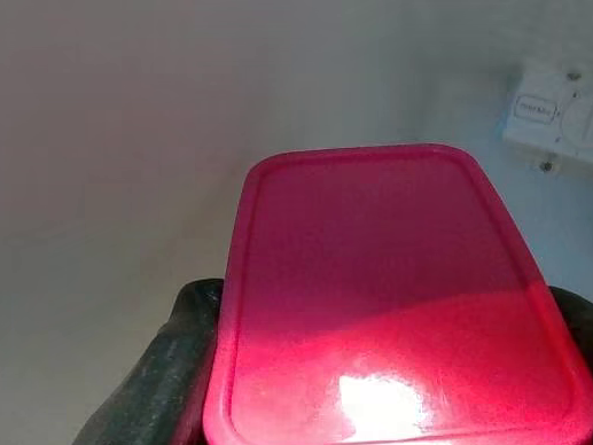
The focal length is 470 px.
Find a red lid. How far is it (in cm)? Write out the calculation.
Location: (399, 361)
Endpoints: (219, 335), (559, 314)
Apparent size = √((559 − 219)² + (335 − 314)²) = 341 px
True size ≈ 5.4 cm
Depth = focal length × true size / apparent size = 470 × 5.4 / 341 = 7.4 cm
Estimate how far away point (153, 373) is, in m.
0.064
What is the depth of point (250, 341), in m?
0.072
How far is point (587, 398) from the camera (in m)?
0.065
